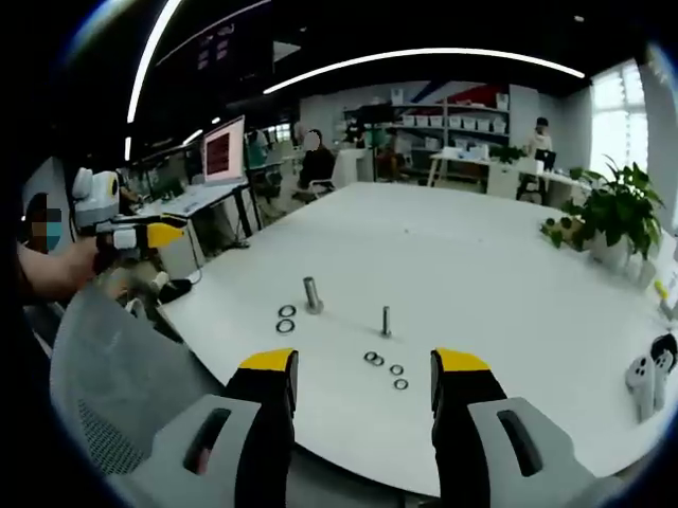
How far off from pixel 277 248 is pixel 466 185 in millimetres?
4121

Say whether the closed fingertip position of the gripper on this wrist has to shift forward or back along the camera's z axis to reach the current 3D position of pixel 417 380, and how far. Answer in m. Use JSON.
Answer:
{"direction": "forward", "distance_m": 0.127}

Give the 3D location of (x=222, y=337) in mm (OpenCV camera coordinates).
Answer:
(-240, 151, 333)

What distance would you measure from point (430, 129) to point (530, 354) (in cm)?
547.2

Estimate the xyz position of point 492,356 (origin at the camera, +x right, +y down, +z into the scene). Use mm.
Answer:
(203, 153, 264)

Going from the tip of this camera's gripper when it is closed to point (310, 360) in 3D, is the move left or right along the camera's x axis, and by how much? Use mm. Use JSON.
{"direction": "left", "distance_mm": 77}

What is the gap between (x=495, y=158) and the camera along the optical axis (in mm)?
2618

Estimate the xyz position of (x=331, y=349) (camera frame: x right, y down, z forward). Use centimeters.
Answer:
(-3.7, 14.5, 31.4)

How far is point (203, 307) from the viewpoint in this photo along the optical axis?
404 mm

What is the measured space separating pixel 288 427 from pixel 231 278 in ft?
1.708

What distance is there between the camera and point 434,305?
37.8cm

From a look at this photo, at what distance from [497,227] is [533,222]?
0.715 ft

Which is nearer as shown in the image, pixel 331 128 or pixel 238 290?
pixel 238 290

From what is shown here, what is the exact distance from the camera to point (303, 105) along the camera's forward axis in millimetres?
5545

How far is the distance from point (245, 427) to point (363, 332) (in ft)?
1.014

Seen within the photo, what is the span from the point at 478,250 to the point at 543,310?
0.250 meters

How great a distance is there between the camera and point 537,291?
0.359 m

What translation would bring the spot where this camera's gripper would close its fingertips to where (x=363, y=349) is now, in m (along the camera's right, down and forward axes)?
(0.001, 0.087, 0.183)

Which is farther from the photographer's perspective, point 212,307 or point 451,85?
point 451,85

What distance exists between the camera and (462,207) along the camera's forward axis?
81.2 cm

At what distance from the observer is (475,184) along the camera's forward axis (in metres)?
3.743

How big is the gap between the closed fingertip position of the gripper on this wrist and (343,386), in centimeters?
17.9

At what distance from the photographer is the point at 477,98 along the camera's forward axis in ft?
12.046

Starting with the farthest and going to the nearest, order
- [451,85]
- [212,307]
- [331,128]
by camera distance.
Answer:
[331,128], [451,85], [212,307]

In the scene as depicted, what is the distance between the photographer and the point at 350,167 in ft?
12.152

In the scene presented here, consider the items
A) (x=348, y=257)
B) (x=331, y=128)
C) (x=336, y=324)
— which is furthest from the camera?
(x=331, y=128)
